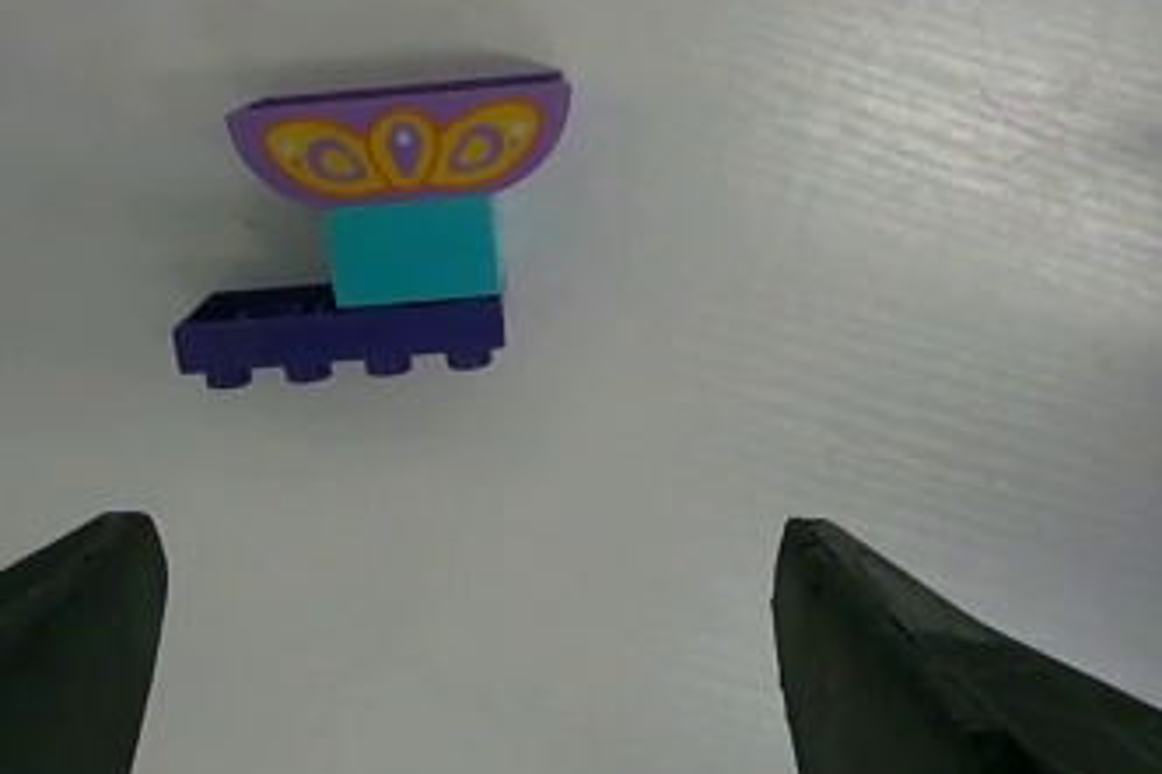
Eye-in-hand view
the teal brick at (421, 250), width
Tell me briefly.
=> Close to 1.8 centimetres.
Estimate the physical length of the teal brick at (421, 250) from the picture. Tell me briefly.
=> Estimated 3.1 centimetres.
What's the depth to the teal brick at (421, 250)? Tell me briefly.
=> 25.7 centimetres from the camera.
